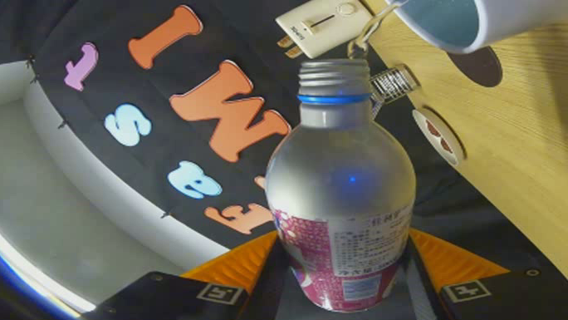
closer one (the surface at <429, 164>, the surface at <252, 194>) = the surface at <429, 164>
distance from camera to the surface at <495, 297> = 0.06 m
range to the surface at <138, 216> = 1.51 m
